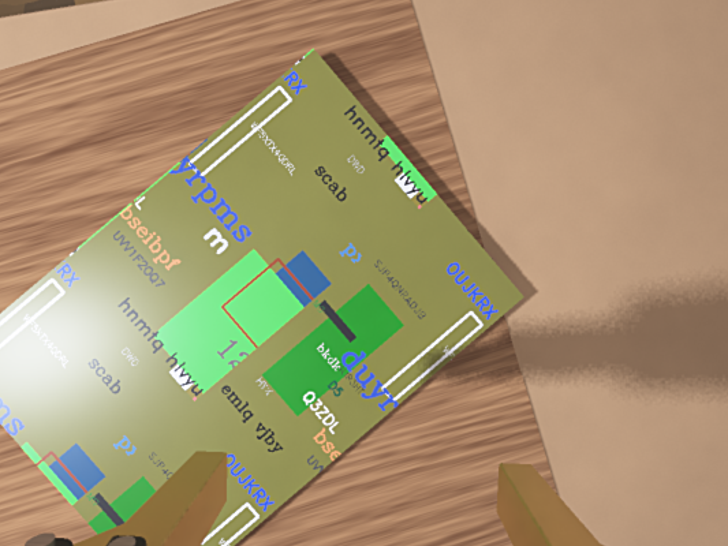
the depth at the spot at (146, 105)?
20.9 centimetres
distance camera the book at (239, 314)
19.9 centimetres
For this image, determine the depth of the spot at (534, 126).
21.4 centimetres
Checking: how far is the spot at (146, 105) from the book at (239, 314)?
11.3 centimetres
